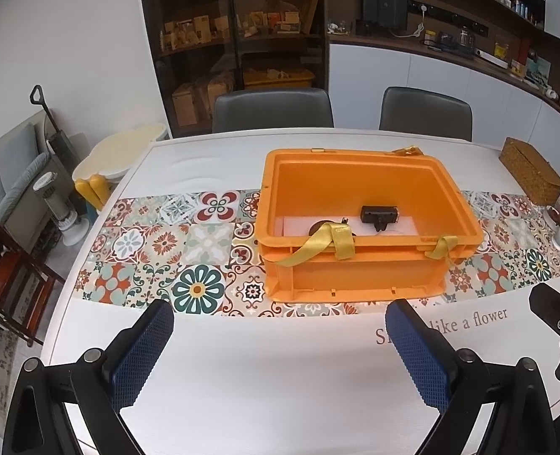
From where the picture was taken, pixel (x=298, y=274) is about 336 millimetres away.
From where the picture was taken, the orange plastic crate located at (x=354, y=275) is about 335 millimetres away.
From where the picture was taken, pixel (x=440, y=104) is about 700 millimetres away.
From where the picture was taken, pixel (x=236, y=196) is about 552 millimetres away.
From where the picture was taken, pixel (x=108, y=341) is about 329 millimetres away.
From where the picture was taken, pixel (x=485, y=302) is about 338 millimetres away.
